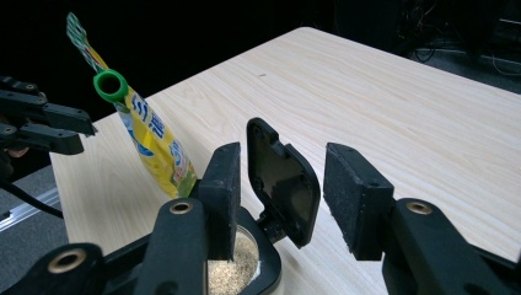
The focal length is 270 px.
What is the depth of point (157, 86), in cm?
125.9
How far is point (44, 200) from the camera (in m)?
1.159
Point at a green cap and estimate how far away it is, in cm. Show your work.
Pixel: (111, 85)
Endpoints: (101, 96), (121, 76)
Apparent size = sqrt((121 - 101)^2 + (96 - 76)^2) = 28 px
Actual size: about 1.9 cm
Depth = focal length * actual size / apparent size = 270 * 1.9 / 28 = 18.3 cm
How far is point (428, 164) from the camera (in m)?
0.325
